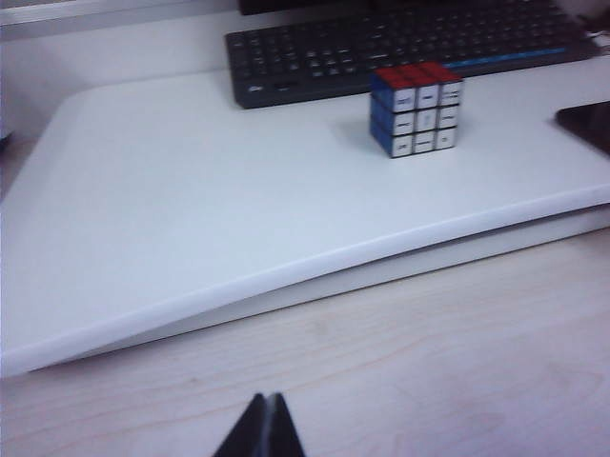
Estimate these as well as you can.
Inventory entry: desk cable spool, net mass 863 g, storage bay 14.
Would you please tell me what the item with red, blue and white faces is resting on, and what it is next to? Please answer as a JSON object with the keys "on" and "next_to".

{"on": "white raised surface", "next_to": "black keyboard"}

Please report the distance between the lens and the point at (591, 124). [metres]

roughly 0.357 metres

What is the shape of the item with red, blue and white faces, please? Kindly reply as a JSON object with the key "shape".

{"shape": "cube"}

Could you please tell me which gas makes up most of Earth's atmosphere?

Nitrogen

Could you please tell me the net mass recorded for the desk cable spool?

863 g

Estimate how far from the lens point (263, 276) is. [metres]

roughly 0.254 metres

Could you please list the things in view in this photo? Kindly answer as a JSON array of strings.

["black keyboard", "puzzle cube", "white raised surface", "pale wood-look surface", "dark flat object at the right edge", "dark gripper tip at the bottom edge"]

